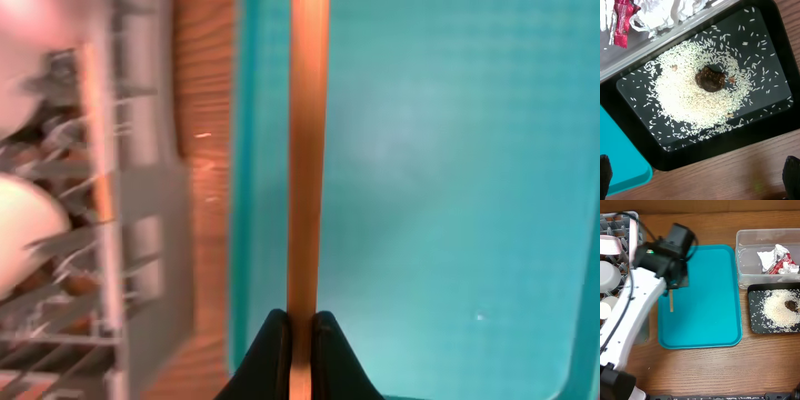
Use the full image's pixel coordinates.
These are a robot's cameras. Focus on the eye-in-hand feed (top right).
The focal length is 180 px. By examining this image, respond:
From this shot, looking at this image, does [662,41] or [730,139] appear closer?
[662,41]

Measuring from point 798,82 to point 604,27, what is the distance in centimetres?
25.9

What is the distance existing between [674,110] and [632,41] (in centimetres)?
12.5

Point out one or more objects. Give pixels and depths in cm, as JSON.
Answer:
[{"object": "black tray", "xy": [781, 120], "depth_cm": 28.4}, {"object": "red-and-white wrapper", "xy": [622, 22], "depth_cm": 21.7}]

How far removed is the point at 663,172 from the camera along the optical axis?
385 millimetres

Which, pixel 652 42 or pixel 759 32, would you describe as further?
pixel 759 32

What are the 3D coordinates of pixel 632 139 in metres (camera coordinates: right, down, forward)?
(-0.116, 0.069, 0.310)

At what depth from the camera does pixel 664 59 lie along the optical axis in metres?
0.27

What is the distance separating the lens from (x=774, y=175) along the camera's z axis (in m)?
0.35

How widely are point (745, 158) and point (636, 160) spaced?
22.3 centimetres

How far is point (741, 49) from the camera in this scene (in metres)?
0.25

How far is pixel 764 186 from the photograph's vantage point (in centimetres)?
37.1

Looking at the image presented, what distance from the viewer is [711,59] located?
0.26 m

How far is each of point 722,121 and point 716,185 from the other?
164 mm

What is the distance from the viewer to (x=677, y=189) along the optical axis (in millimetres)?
404

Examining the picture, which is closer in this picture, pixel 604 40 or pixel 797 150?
pixel 604 40

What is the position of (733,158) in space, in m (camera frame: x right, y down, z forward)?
(0.064, 0.111, 0.346)

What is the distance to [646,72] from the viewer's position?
28.2 cm
